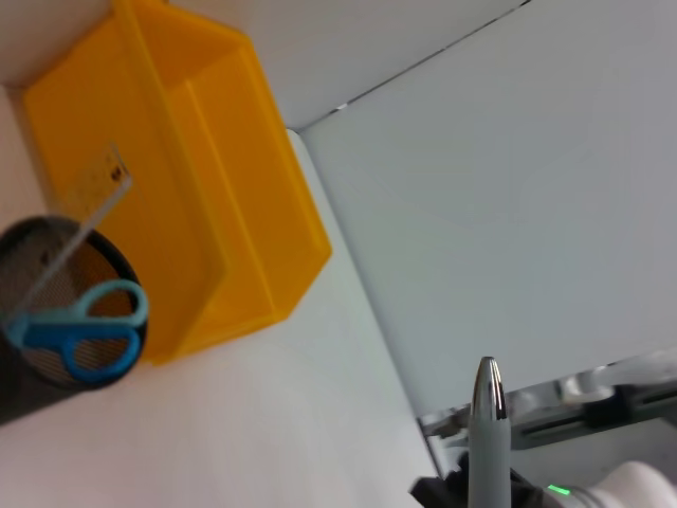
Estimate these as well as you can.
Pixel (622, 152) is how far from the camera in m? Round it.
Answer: Approximately 0.68 metres.
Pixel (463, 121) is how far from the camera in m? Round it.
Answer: Approximately 0.75 metres.
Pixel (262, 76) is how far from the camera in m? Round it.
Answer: Approximately 0.50 metres.
